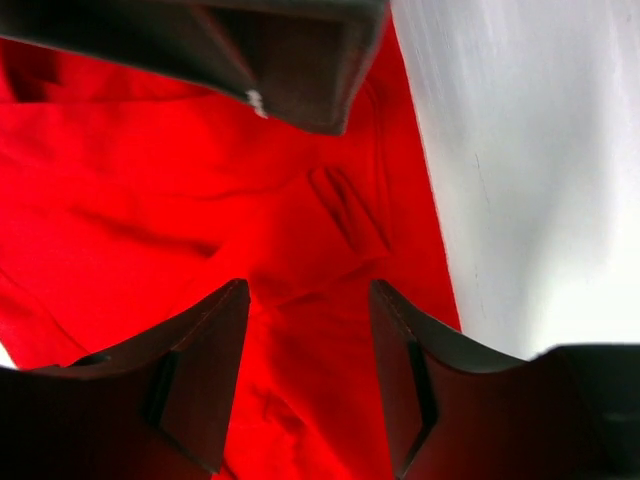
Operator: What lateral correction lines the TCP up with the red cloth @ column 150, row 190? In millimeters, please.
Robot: 70 millimeters left
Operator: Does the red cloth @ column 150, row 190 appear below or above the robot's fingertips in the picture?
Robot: above
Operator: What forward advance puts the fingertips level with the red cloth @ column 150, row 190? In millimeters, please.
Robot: 45 millimeters
